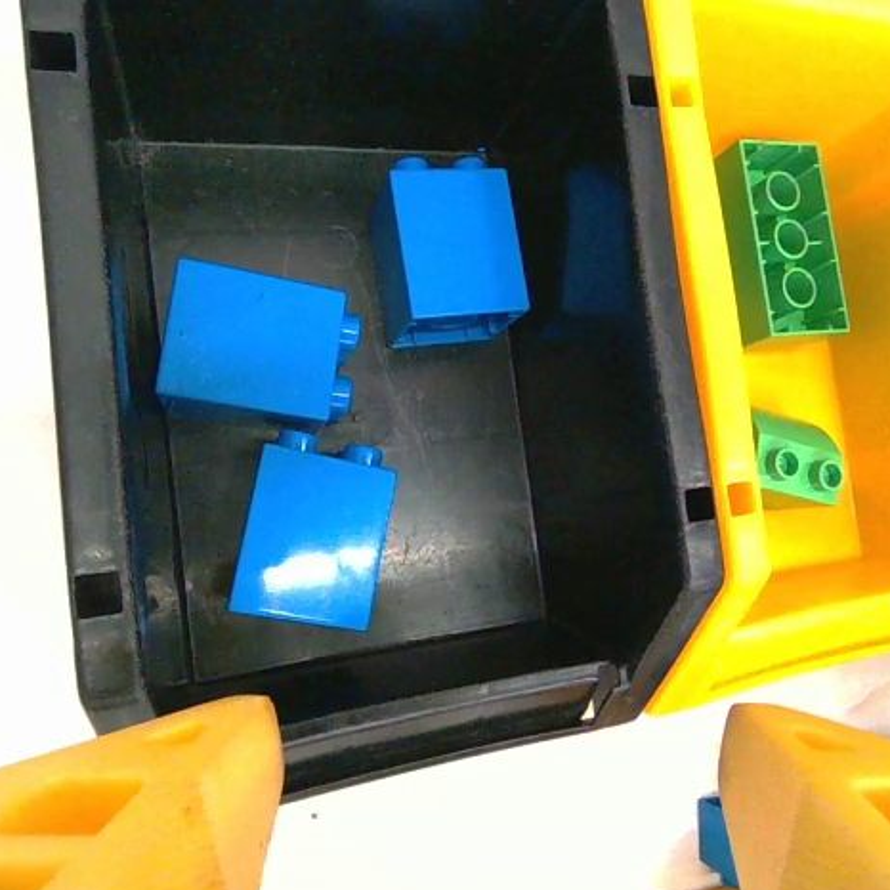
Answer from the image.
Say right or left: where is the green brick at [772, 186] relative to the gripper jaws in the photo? right
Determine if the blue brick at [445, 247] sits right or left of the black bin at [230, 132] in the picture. right
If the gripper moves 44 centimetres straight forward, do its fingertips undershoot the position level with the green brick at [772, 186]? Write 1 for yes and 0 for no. 0
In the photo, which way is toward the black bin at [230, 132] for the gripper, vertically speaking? up
